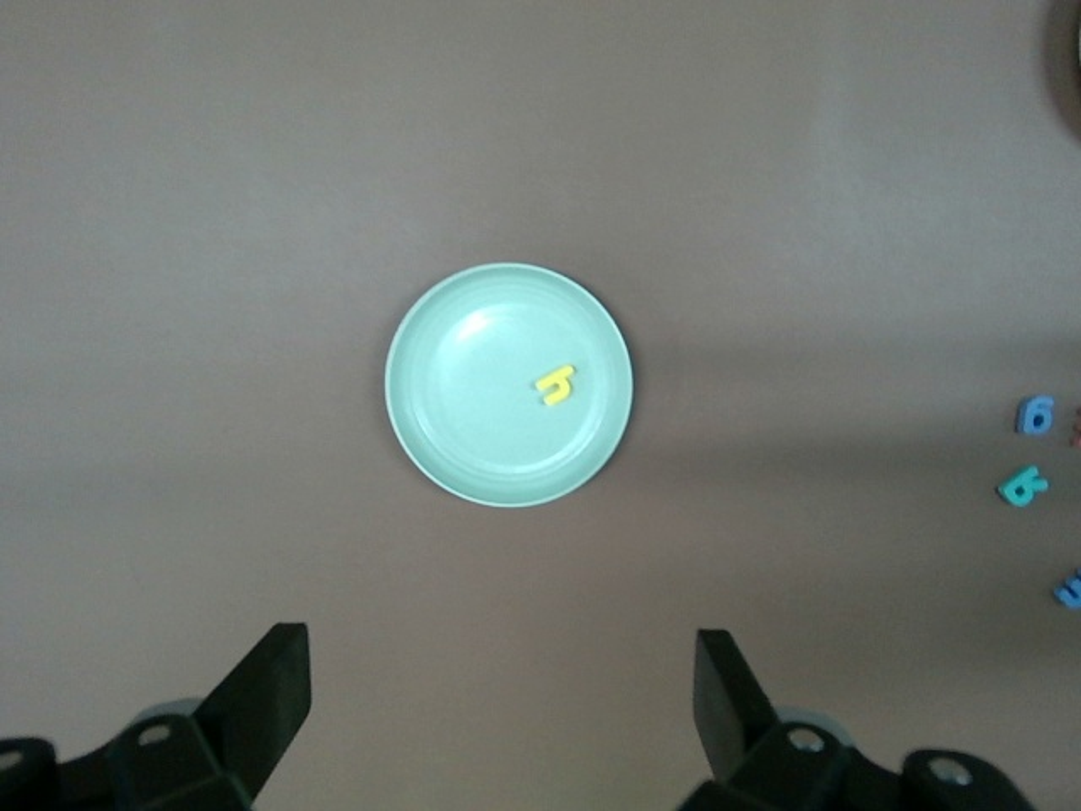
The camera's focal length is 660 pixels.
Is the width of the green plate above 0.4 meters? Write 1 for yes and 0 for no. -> 0
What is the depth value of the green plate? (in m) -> 0.558
